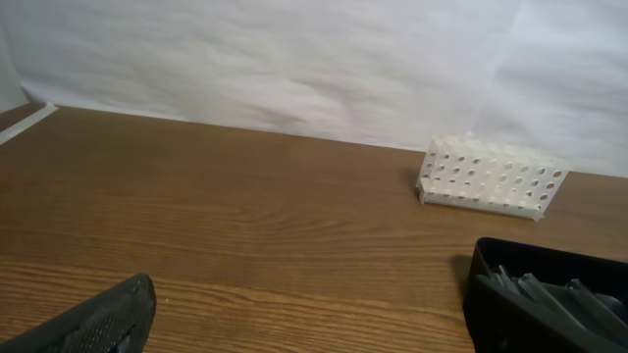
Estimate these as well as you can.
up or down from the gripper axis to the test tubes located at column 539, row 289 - down
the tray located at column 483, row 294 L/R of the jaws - right
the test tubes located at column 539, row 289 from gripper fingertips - 14 in
